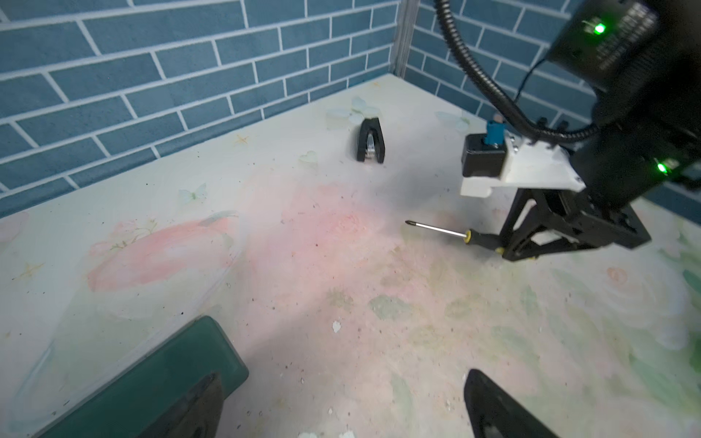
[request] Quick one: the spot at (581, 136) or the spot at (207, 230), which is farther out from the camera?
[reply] The spot at (207, 230), it's more distant.
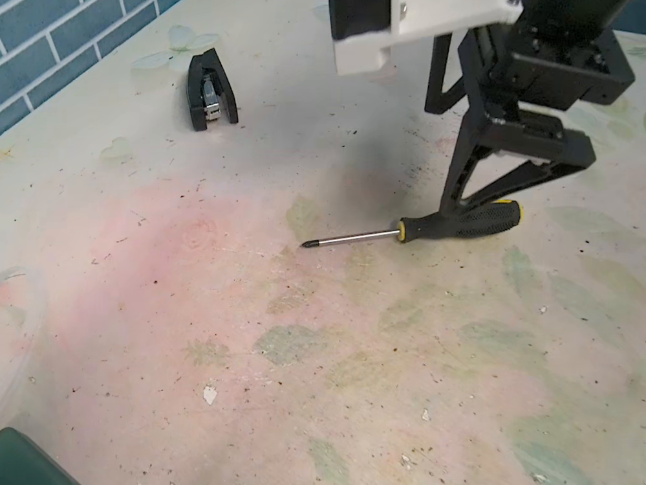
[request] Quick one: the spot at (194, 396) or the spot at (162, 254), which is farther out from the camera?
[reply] The spot at (162, 254), it's more distant.
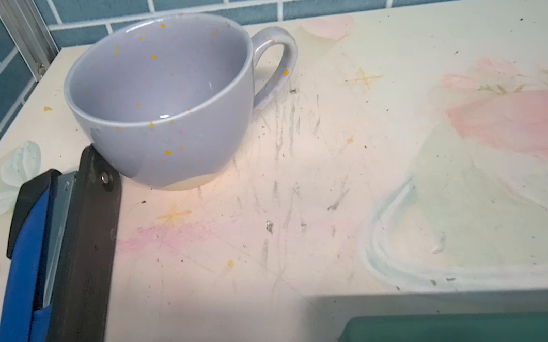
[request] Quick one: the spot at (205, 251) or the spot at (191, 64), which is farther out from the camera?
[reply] The spot at (191, 64), it's more distant.
